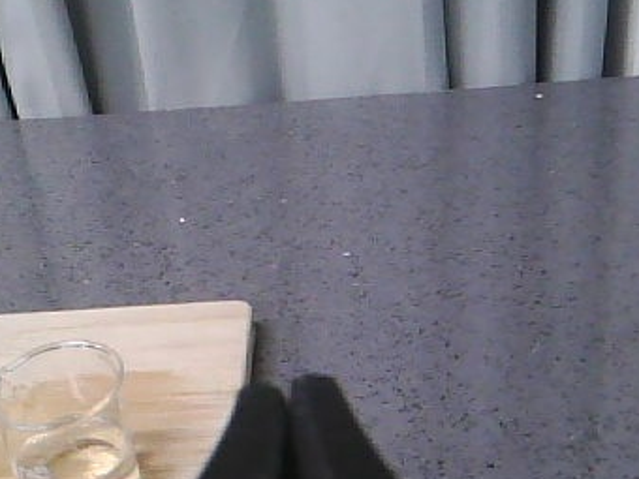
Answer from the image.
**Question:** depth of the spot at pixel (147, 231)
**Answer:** 585 millimeters

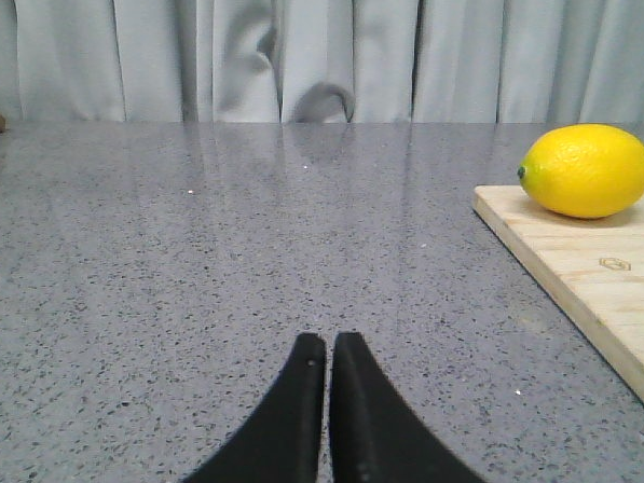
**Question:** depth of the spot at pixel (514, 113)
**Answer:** 741 millimeters

